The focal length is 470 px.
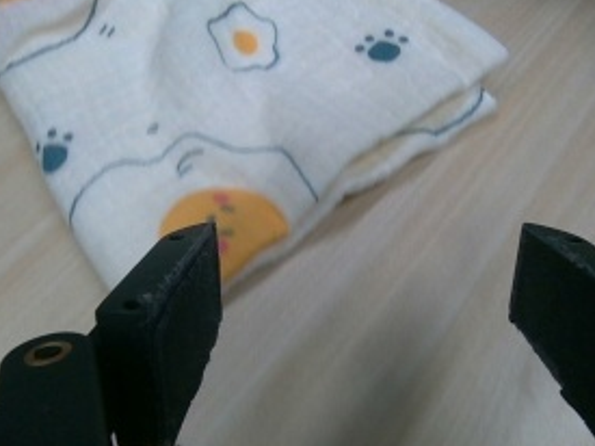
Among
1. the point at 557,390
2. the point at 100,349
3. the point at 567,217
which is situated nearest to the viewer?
the point at 100,349

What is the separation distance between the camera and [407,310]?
136 mm

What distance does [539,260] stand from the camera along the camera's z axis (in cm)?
8.8

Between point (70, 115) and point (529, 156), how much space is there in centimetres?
15.7

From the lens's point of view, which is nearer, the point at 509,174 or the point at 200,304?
the point at 200,304

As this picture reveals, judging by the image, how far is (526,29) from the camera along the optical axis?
0.18m

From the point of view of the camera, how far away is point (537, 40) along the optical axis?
0.589ft

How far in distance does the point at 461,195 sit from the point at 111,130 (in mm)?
118

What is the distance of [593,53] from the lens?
0.571 feet

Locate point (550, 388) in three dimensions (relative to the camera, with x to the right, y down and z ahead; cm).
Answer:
(6.9, 4.5, 12.4)

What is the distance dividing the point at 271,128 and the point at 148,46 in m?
0.06

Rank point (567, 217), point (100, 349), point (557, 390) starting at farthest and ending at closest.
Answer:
1. point (567, 217)
2. point (557, 390)
3. point (100, 349)

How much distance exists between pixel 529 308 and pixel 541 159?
8.4 centimetres

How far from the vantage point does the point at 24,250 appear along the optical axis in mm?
155

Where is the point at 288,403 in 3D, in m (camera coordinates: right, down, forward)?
(-0.002, 0.049, 0.128)

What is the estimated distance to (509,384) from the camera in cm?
12.5

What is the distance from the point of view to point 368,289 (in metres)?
0.14

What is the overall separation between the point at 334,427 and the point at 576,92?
146 mm

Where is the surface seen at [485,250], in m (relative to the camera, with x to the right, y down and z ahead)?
(0.059, 0.008, 0.143)

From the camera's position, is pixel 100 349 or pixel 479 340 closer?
pixel 100 349

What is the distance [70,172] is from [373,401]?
0.12 metres

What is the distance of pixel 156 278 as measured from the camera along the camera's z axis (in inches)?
3.00

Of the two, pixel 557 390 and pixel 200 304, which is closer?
pixel 200 304
